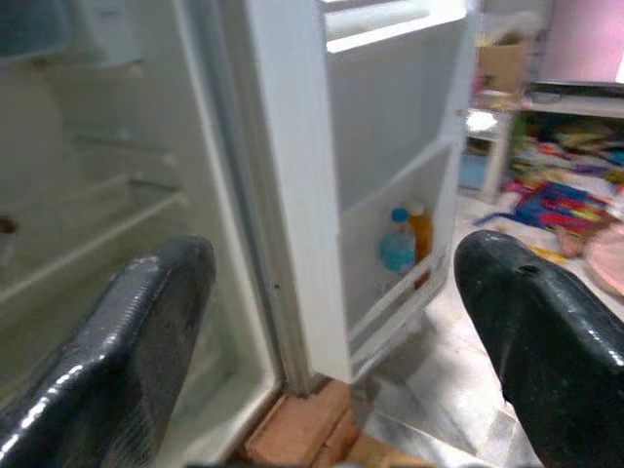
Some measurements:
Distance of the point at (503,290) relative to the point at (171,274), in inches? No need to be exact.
3 in
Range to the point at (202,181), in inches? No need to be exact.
21 in
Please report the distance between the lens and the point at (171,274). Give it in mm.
74 mm
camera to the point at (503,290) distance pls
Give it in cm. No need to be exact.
8 cm
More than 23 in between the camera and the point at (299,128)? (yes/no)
no
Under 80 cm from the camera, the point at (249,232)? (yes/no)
yes
